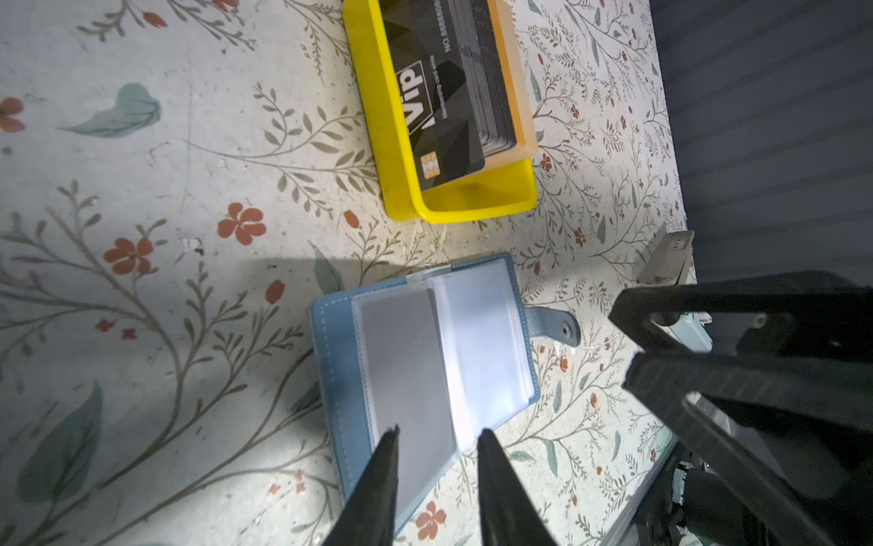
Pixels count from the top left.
Operator: Quick one: in the image, is the yellow plastic tray seen at column 498, row 192 down or up from the blue card holder seen at column 423, row 340?
Robot: up
Operator: Without moving the gripper, would the yellow plastic tray seen at column 498, row 192 need to be moved left to get in line with it? Write 1 for yes and 0 for no.
Robot: 1
